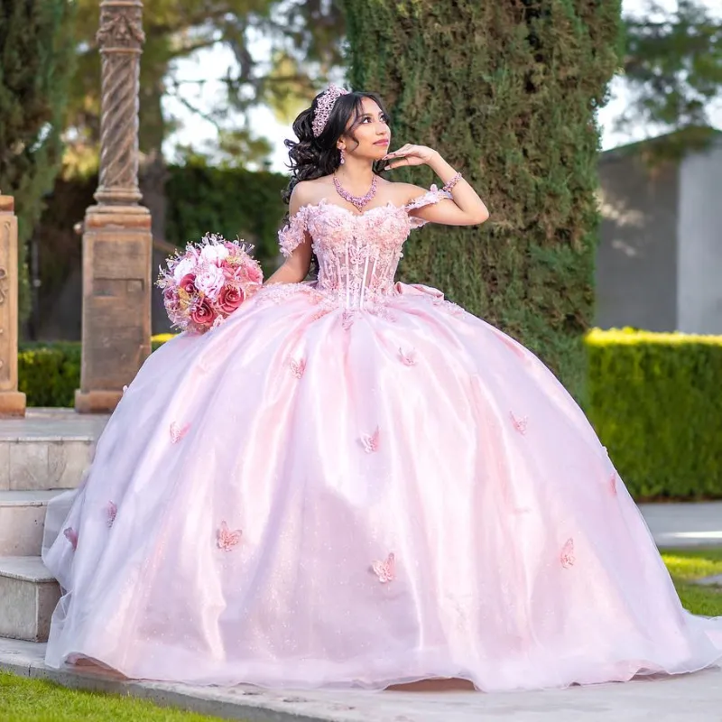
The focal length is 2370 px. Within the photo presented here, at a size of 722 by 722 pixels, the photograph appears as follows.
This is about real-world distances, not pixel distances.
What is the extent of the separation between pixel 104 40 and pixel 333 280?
225 inches

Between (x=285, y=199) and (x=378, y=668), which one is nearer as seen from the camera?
(x=378, y=668)

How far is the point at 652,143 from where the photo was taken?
2785 centimetres

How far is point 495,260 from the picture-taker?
12.0m

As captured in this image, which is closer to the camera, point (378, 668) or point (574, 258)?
point (378, 668)

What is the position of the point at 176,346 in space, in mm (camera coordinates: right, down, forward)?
(-669, -54, 8581)

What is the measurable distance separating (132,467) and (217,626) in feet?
2.93

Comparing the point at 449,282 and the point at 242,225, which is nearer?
the point at 449,282

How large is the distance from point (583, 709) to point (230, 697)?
3.34 ft

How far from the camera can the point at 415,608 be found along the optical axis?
7.14 metres

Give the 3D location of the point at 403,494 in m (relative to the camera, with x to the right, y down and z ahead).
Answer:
(0.13, 0.42, 7.41)

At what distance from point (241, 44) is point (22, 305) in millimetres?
7430

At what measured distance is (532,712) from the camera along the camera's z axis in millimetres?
6590

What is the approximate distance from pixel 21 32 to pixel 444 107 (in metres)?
10.5

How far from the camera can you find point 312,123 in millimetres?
9054

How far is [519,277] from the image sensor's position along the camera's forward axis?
1203 cm

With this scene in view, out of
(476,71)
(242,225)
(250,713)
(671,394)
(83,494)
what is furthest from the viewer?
(242,225)

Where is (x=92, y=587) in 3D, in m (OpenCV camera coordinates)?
(-0.86, 0.72, 7.56)

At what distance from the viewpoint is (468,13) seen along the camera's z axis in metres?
12.0

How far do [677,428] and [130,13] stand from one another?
774cm

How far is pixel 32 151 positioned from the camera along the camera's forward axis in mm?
22638

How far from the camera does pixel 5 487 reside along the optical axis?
33.6ft

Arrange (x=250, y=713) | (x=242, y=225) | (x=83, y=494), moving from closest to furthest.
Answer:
(x=250, y=713) < (x=83, y=494) < (x=242, y=225)
